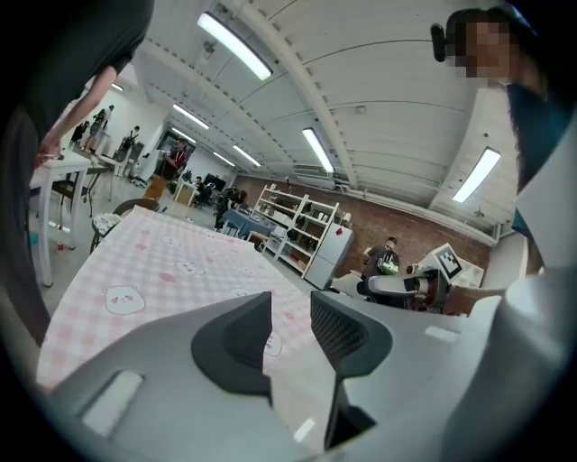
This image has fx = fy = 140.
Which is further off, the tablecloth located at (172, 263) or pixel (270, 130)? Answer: Checking the tablecloth located at (172, 263) against pixel (270, 130), the farther from the camera turns out to be pixel (270, 130).
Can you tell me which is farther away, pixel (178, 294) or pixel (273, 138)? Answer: Between pixel (178, 294) and pixel (273, 138), the one lying at greater depth is pixel (273, 138).
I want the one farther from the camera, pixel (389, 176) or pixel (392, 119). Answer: Depth comparison of pixel (389, 176) and pixel (392, 119): the farther is pixel (389, 176).
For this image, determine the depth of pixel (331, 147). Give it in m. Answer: Pixel (331, 147) is at a depth of 2.57m.
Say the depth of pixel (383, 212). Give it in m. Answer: Looking through the camera, pixel (383, 212) is about 3.00m away.
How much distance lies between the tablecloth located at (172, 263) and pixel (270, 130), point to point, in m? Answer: In the real scene, the tablecloth located at (172, 263) and pixel (270, 130) are separated by 3.54m, point to point.
